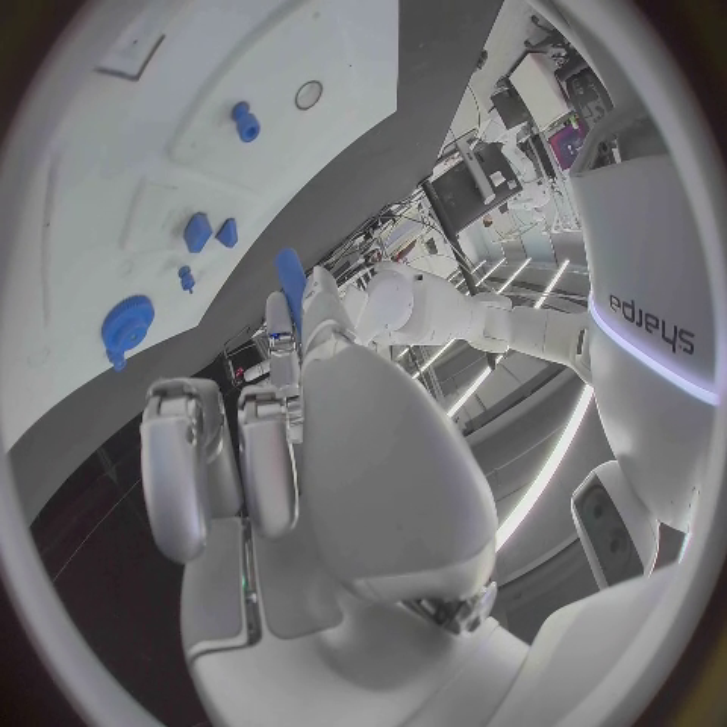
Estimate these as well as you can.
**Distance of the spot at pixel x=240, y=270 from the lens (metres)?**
around 0.285 m

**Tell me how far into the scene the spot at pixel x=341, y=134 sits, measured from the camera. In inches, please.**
around 6.3 in

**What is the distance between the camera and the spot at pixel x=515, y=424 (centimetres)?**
around 231.3 cm

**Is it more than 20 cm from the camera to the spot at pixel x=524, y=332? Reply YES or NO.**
YES

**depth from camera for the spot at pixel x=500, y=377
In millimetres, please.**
around 2936 mm

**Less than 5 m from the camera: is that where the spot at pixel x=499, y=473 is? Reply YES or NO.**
YES

